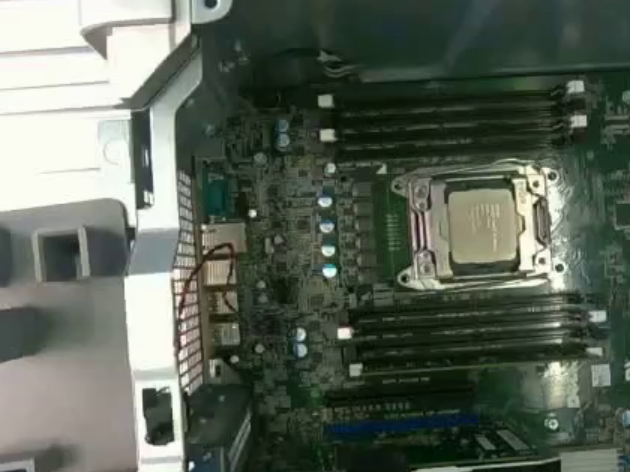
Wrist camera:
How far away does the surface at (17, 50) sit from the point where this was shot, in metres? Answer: 0.385 metres.
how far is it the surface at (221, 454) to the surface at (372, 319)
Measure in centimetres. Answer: 13.5 centimetres.
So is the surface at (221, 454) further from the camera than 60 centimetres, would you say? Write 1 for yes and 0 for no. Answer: 0
